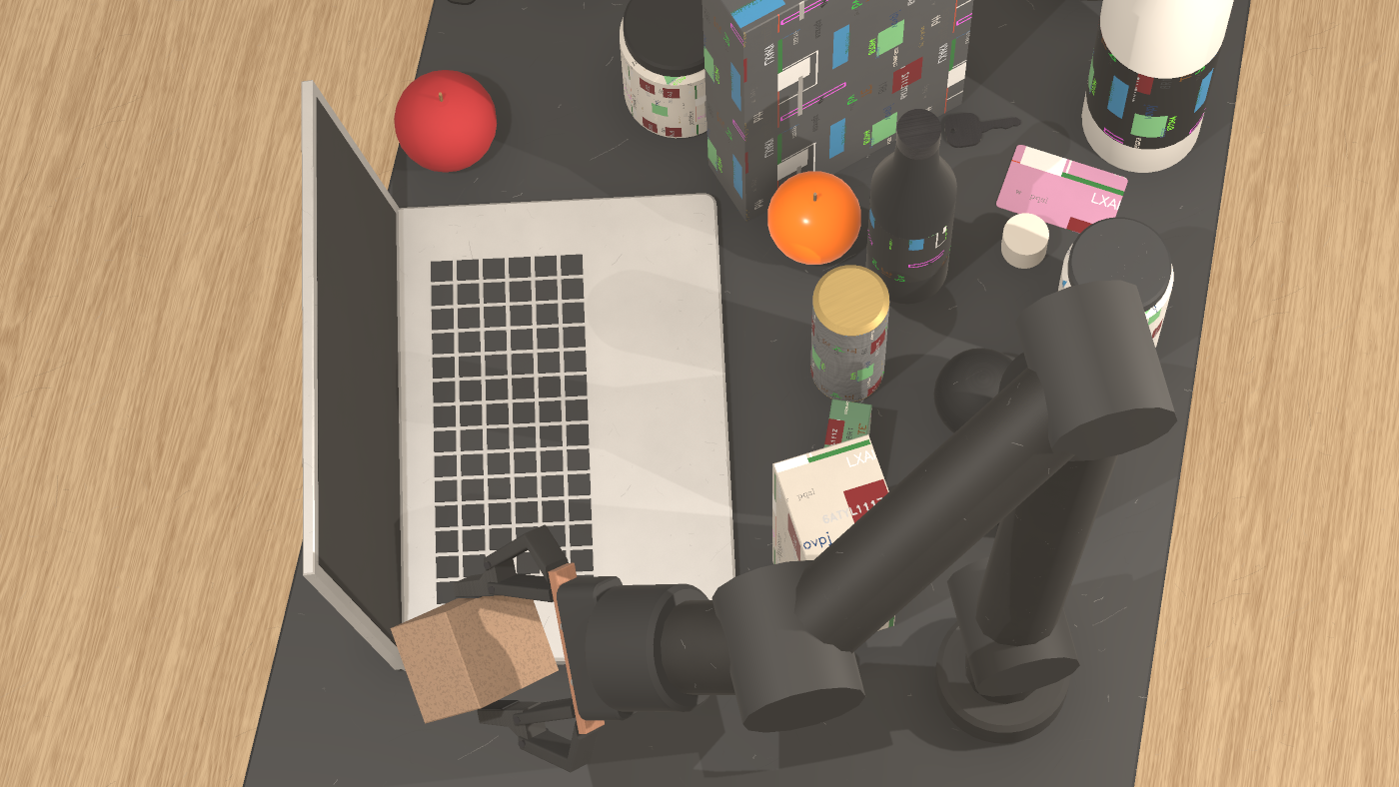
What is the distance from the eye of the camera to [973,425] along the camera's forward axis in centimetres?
191.9

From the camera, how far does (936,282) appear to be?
2.535 meters

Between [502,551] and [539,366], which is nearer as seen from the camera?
[502,551]

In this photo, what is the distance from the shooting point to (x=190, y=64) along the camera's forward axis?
138.12 inches

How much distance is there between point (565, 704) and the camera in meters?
2.074

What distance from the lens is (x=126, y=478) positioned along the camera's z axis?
3.347m

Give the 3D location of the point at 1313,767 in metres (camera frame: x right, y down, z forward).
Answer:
(0.565, 0.344, 3.221)

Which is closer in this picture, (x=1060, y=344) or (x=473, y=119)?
(x=1060, y=344)

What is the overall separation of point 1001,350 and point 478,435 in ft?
1.260

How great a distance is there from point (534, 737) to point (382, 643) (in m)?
0.320

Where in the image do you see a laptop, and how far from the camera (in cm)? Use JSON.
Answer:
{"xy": [504, 389], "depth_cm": 252.0}

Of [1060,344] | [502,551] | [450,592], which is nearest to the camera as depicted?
[1060,344]

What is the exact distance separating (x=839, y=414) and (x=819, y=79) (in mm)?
236

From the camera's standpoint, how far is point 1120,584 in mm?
2470

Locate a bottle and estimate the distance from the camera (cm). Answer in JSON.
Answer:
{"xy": [912, 212], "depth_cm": 241.3}

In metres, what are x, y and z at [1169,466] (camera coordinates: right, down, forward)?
(0.336, 0.052, 2.502)

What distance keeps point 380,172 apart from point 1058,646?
135.2 cm

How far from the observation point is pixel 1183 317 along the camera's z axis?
2.544 meters

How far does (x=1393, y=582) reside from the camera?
328.5 cm
